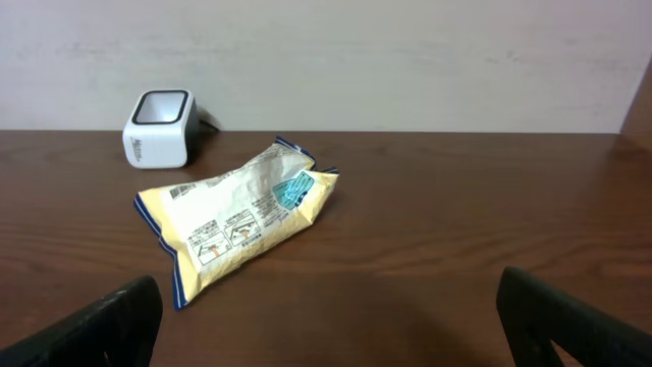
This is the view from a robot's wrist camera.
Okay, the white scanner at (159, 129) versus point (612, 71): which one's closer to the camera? The white scanner at (159, 129)
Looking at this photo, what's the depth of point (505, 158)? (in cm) About 51.3 cm
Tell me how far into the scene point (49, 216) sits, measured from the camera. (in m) About 0.392 m
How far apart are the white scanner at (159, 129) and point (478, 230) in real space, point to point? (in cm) About 43.3 cm
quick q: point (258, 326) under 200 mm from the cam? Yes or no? No
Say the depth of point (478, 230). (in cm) About 36.5 cm
